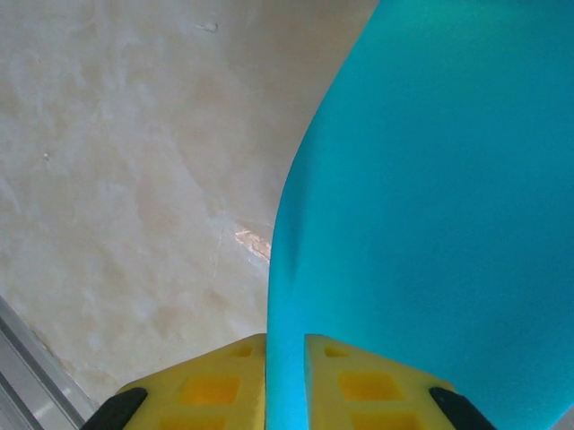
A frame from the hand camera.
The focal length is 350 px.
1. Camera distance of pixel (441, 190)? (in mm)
About 100 millimetres from the camera.
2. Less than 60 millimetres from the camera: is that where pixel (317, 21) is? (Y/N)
N
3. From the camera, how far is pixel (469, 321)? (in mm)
Approximately 99 millimetres.
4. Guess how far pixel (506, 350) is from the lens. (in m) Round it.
Maybe 0.10 metres.
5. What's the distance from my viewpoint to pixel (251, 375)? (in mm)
69 millimetres from the camera.
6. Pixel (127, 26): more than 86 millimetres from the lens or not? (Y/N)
Y
